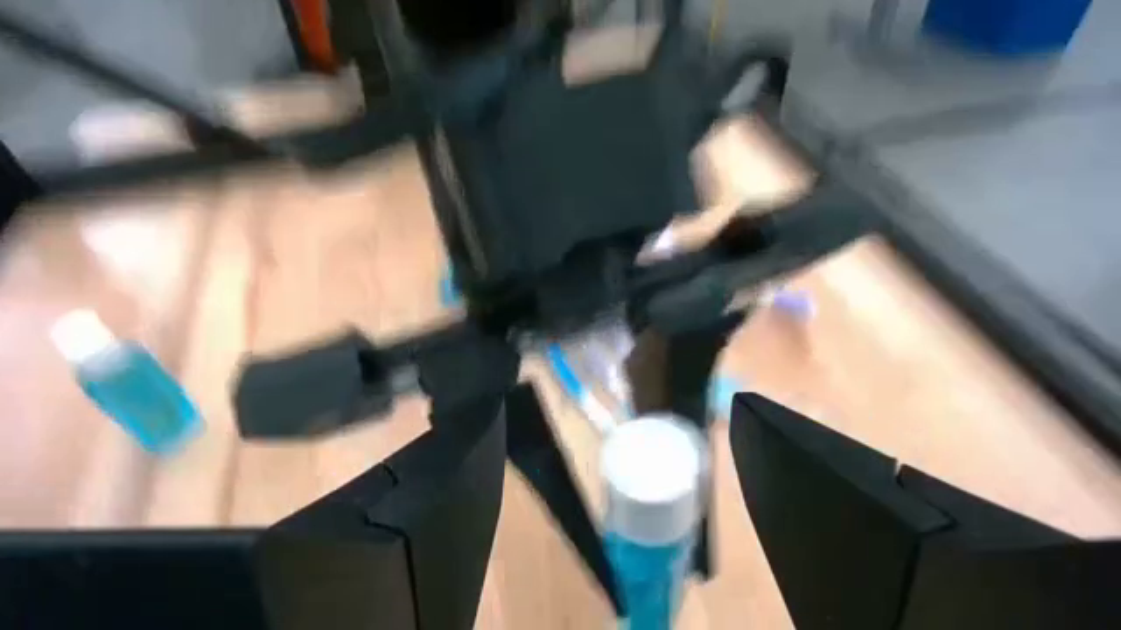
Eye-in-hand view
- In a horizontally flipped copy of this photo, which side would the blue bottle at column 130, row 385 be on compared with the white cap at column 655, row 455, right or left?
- right
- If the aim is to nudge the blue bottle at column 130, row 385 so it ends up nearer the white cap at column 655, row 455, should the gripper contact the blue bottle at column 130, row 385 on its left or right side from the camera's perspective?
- left
